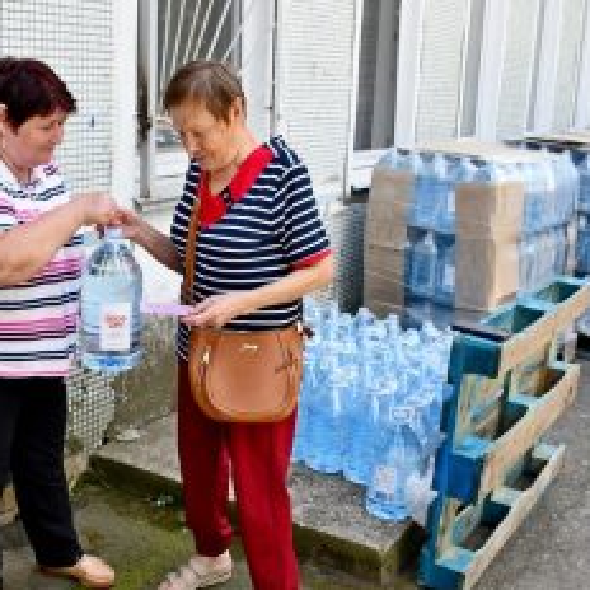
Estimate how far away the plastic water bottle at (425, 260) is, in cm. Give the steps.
Edge pixels: (427, 232), (421, 297)
Actual size ≈ 37.3 cm
Size in pixels = √((427 − 421)² + (297 − 232)²) = 65 px
Focal length ≈ 930 px
Depth = focal length × actual size ÷ size in pixels = 930 × 37.3 ÷ 65 = 533.7 cm
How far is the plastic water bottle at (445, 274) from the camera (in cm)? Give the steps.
Edge pixels: (447, 235), (445, 305)
Actual size ≈ 39.1 cm
Size in pixels = √((447 − 445)² + (305 − 235)²) = 70 px
Depth = focal length × actual size ÷ size in pixels = 930 × 39.1 ÷ 70 = 519.5 cm
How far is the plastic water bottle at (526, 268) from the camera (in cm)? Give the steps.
Edge pixels: (527, 237), (527, 292)
Actual size ≈ 31.8 cm
Size in pixels = 292 − 237 = 55 px
Depth = focal length × actual size ÷ size in pixels = 930 × 31.8 ÷ 55 = 537.7 cm
